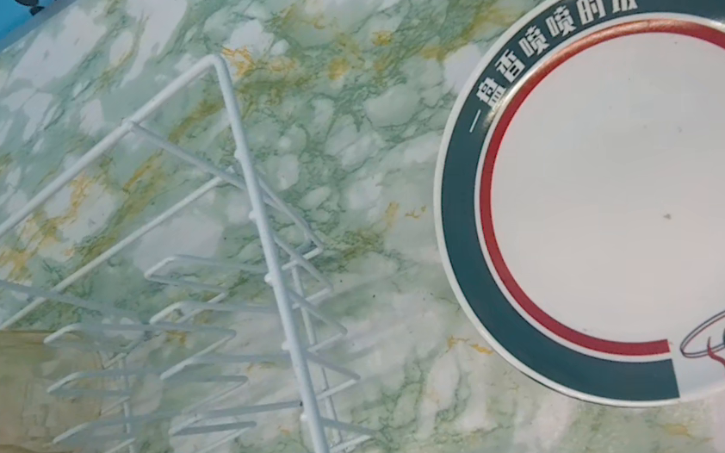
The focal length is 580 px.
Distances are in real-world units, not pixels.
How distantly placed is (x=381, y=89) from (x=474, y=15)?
0.068 meters

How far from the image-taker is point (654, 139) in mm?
244

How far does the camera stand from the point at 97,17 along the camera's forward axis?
0.538m

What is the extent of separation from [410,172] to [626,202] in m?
0.123

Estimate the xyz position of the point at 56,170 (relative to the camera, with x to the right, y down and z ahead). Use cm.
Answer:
(-24.8, -4.3, 52.6)

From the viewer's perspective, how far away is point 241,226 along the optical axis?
1.301 feet

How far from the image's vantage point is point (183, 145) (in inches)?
17.50

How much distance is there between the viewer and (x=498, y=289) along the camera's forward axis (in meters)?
0.262

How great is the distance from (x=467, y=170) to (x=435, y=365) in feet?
0.319

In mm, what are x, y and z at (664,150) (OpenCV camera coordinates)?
(136, -32, 242)

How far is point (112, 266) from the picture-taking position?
463mm

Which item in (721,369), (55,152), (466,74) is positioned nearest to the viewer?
(721,369)

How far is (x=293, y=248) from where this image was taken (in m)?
0.356

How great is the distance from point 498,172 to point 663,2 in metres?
0.102

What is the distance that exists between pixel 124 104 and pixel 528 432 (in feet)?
1.292

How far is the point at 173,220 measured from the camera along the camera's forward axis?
435 millimetres

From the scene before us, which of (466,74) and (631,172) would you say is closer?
(631,172)

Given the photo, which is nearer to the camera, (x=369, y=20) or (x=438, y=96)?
(x=438, y=96)

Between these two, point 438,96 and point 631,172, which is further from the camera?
point 438,96

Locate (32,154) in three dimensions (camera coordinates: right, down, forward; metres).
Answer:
(-0.278, -0.058, 0.551)

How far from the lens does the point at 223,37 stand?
1.453 ft

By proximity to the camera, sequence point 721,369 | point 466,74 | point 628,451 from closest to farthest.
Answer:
point 721,369 < point 628,451 < point 466,74

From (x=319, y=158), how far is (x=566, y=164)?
0.528 ft
